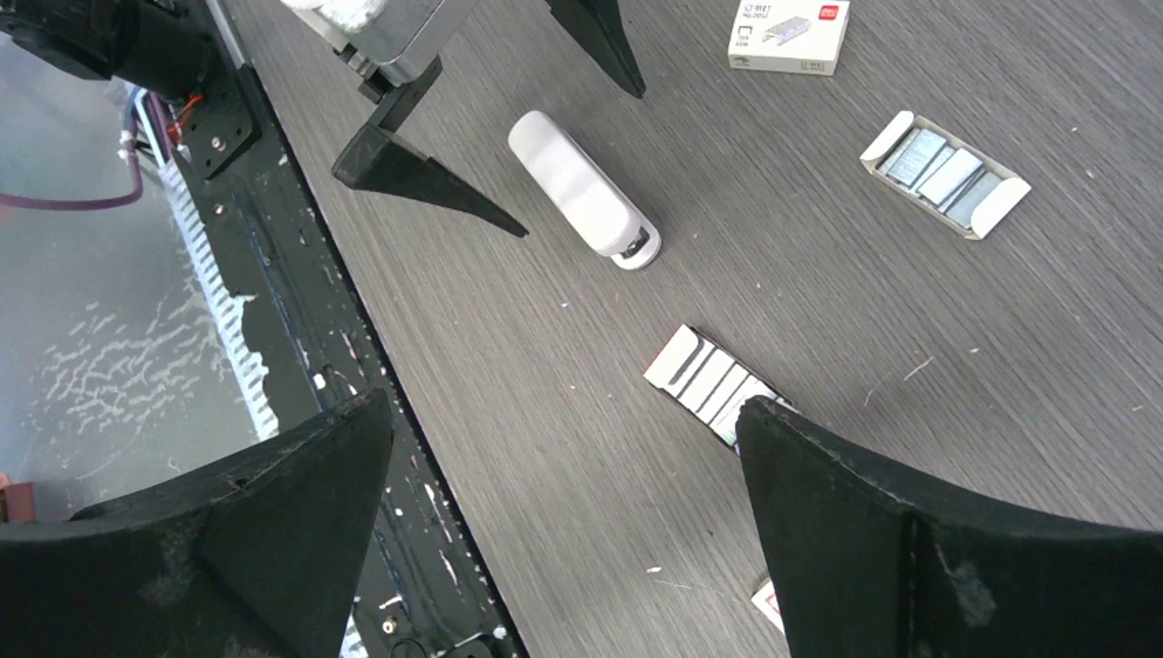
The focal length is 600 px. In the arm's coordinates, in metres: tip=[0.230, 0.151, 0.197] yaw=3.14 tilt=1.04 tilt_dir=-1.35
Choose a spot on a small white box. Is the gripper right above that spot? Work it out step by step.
Small white box: pixel (789, 30)
Going straight down, the gripper lands at: (688, 409)
Offset right in the image ≈ 0.061 m
Offset up in the image ≈ 0.191 m
Image right, in the arm's axes = (cos(yaw), sin(yaw)) = (cos(3.14), sin(3.14)) = (-1.000, 0.002)
Image up, in the arm's axes = (-sin(yaw), cos(yaw)) = (-0.002, -1.000)
Move = offset right × image right + offset up × image up = 0.061 × (-1.000, 0.002) + 0.191 × (-0.002, -1.000) = (-0.061, -0.191) m
Goal = tip + move = (0.230, 0.151) + (-0.061, -0.191) = (0.169, -0.040) m
Distance to move = √((-0.061)² + (-0.191)²) = 0.201 m
Lined up (within 0.02 m)? 0.201 ≥ 0.02, so no
